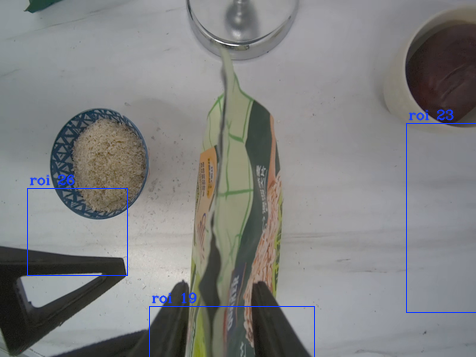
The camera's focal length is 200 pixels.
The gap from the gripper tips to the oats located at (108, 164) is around 194 mm.
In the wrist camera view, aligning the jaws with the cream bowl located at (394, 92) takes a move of 184 mm to the right and 70 mm up.
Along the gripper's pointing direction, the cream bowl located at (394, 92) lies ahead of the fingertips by 169 mm.
